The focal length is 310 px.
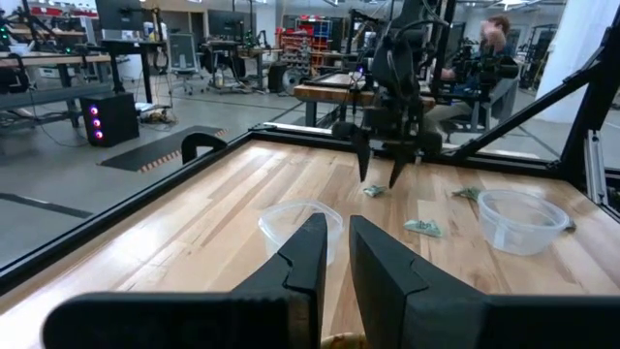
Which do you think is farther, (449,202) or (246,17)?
(246,17)

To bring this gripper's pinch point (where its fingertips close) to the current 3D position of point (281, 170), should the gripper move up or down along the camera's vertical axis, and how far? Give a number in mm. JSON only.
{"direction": "up", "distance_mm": 34}

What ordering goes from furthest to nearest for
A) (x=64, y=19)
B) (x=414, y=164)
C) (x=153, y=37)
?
(x=153, y=37)
(x=64, y=19)
(x=414, y=164)

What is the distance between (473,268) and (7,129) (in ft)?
15.35

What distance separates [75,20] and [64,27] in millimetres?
140

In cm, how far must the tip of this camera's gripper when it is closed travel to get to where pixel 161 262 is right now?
33.4

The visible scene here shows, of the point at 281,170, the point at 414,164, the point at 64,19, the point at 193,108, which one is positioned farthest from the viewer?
the point at 193,108

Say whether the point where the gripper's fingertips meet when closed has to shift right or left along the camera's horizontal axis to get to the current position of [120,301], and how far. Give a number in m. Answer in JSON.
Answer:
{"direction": "left", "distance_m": 0.032}

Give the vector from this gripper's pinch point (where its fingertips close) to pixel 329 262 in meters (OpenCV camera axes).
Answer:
(0.011, 0.084, 0.274)

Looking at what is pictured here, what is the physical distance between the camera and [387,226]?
468 millimetres

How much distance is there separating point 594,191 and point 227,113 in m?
4.13

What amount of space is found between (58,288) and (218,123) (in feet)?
11.91

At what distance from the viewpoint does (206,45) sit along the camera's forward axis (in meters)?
4.85

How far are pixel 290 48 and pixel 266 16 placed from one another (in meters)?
0.72

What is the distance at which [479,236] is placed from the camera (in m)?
0.45

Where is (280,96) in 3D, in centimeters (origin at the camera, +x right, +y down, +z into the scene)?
(-52.7, -133.4, 517.5)

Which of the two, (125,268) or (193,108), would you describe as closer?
(125,268)

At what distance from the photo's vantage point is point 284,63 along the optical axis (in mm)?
4823

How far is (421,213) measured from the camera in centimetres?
50.6

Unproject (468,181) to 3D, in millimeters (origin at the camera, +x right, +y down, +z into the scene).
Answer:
(318, 9, 636)

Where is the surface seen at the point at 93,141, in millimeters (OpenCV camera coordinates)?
(-2305, -383, 3272)

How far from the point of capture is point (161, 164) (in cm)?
288.4

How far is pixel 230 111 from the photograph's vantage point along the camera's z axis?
4.37m

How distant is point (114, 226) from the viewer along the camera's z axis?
43.6cm

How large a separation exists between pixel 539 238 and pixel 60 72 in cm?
425.1

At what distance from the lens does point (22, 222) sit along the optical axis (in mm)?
1953

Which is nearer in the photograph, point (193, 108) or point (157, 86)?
point (193, 108)
